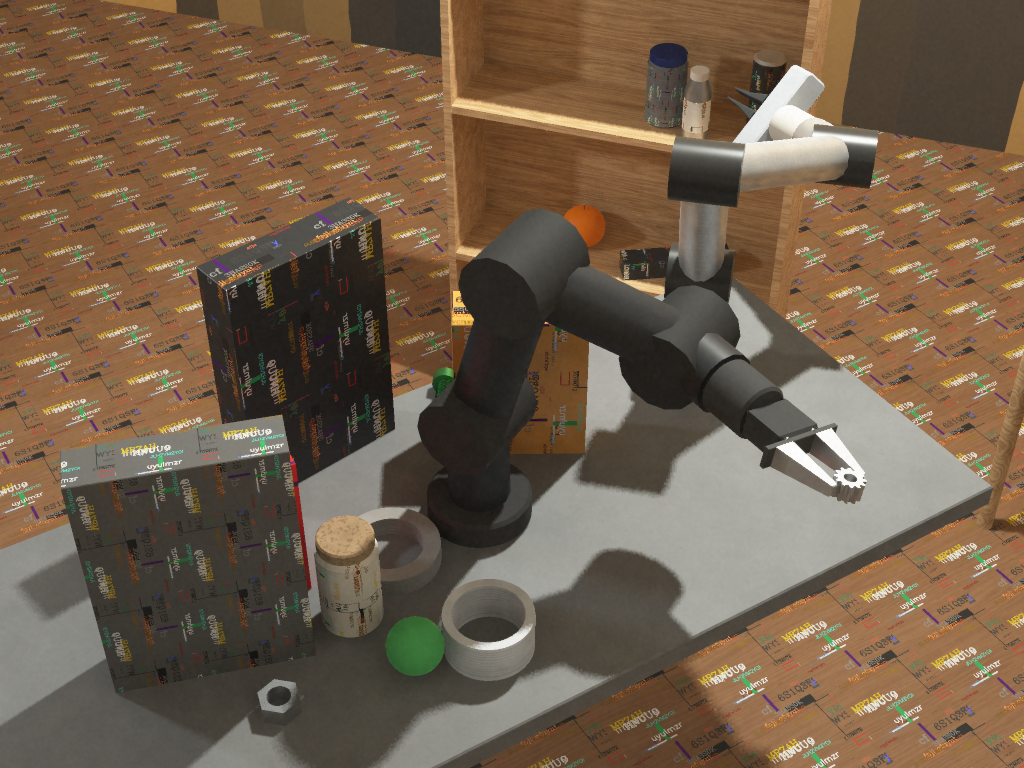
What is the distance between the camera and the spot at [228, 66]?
~3.95 meters
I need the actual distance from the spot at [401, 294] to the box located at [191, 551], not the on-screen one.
~1.80 meters
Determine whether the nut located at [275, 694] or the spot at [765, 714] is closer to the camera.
the nut located at [275, 694]
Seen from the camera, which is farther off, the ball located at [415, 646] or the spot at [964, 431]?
the spot at [964, 431]
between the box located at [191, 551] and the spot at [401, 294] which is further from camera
the spot at [401, 294]
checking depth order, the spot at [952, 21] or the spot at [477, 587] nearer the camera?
the spot at [477, 587]
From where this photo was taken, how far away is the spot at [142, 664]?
~1.50 meters
